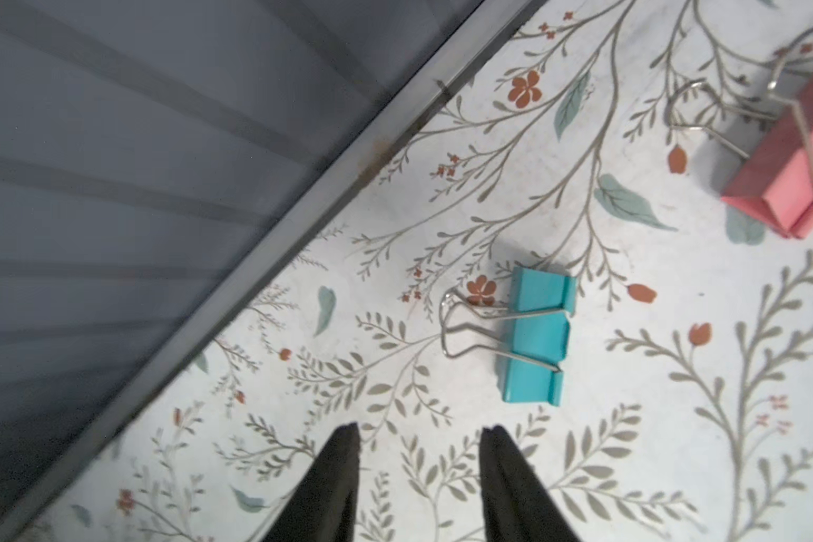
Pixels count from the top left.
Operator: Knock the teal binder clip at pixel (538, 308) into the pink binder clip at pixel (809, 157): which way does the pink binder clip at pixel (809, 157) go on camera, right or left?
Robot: right
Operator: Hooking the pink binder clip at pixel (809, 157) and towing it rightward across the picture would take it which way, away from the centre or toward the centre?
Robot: away from the centre
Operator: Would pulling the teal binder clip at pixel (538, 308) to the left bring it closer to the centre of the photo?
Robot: yes
